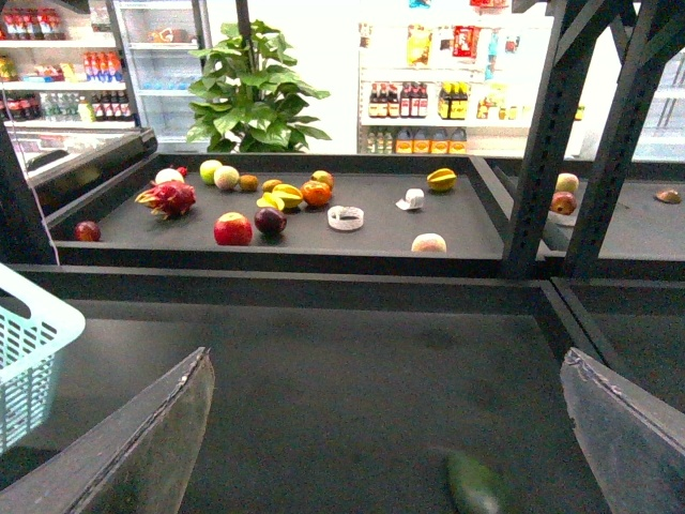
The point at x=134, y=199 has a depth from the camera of 1347mm.
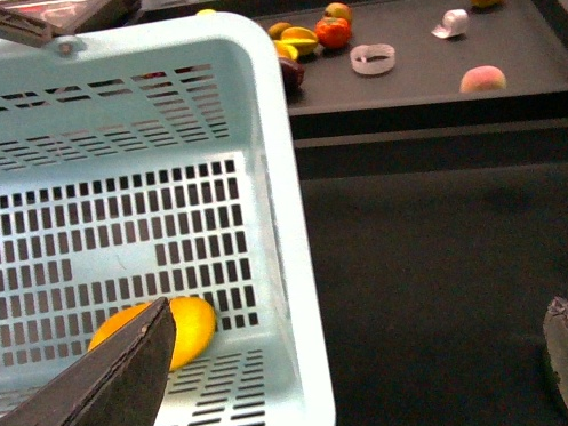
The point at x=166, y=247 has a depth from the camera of 468mm.
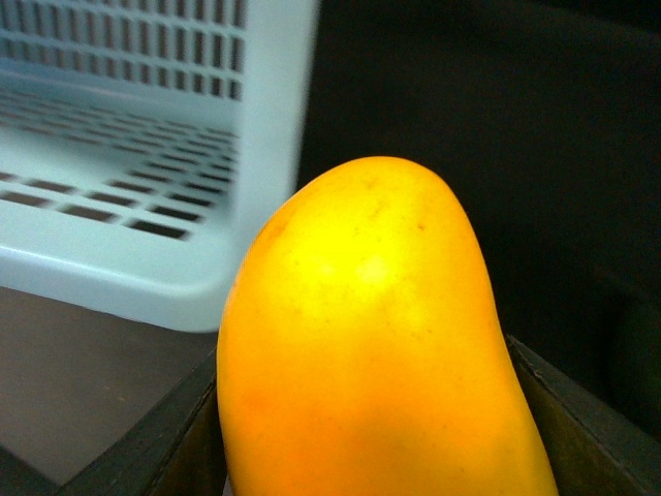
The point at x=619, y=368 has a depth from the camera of 299mm.
